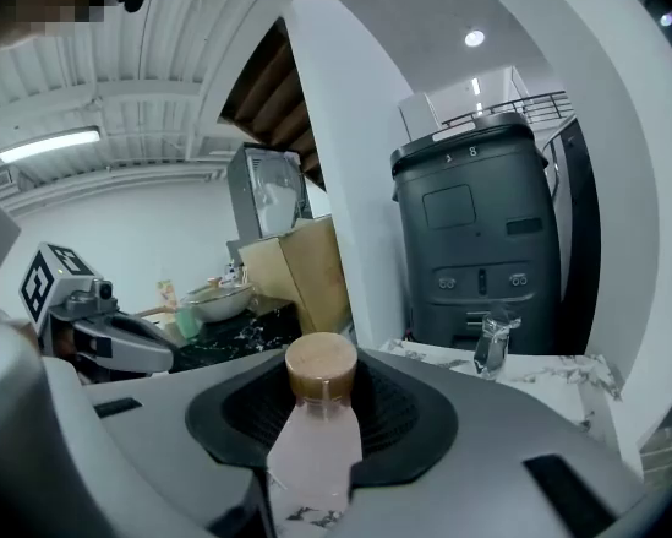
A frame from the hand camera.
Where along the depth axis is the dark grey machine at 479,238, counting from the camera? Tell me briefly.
49.5 cm from the camera.
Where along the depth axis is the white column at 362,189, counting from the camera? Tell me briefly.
77.8 cm from the camera.
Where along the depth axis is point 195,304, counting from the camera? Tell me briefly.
56.0 cm from the camera.
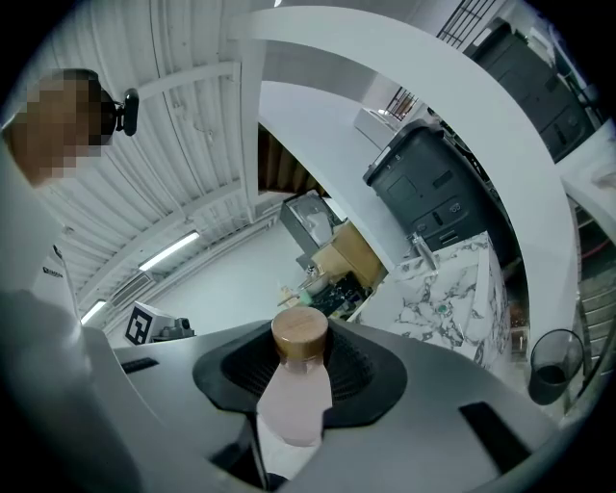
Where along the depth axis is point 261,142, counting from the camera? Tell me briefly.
178.3 cm from the camera.
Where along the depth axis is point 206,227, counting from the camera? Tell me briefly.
263.6 cm from the camera.
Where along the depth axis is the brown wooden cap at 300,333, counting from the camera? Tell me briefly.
8.4 cm from the camera.
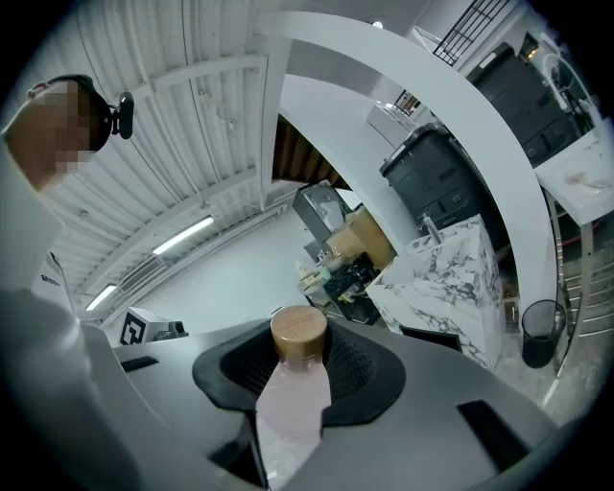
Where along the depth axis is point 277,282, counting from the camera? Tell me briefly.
337.5 cm from the camera.
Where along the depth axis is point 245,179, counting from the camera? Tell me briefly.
219.1 cm from the camera.
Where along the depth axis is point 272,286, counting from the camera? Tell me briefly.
331.6 cm from the camera.
